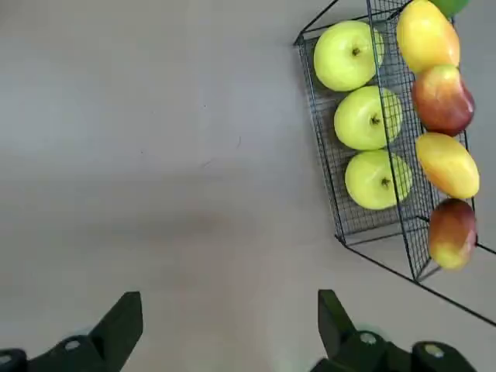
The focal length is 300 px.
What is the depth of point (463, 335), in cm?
66.7
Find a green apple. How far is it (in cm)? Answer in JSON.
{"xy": [343, 54], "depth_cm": 46.8}
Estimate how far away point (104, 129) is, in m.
0.580
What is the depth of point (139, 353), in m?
0.659
